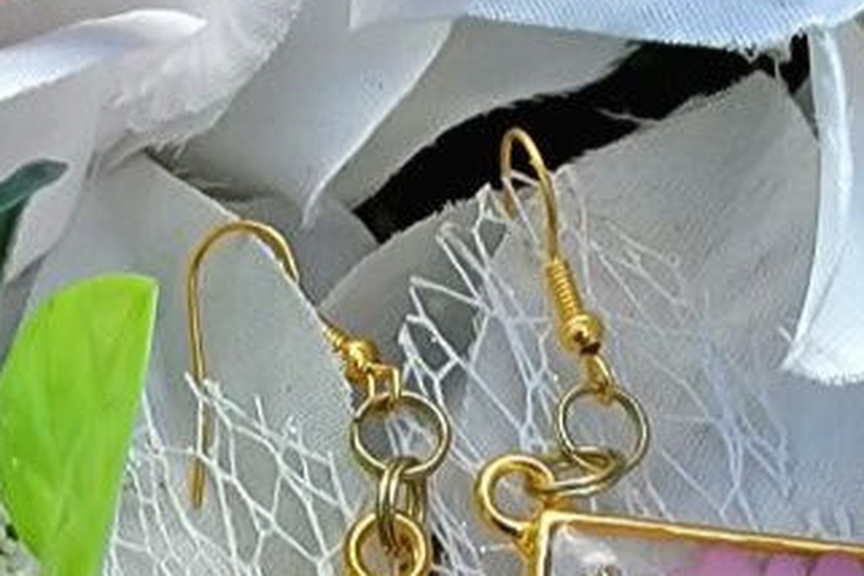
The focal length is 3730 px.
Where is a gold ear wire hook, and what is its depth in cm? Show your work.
Pixel: (340, 343)
Edges: (203, 507), (275, 230)
Apparent size = √((275 - 203)² + (507 - 230)²) = 286 px
Real size ≈ 1.6 cm
Depth = focal length × real size / apparent size = 3730 × 1.6 / 286 = 20.9 cm
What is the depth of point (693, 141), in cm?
20.0
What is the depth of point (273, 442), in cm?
20.2
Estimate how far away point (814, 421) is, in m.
0.20
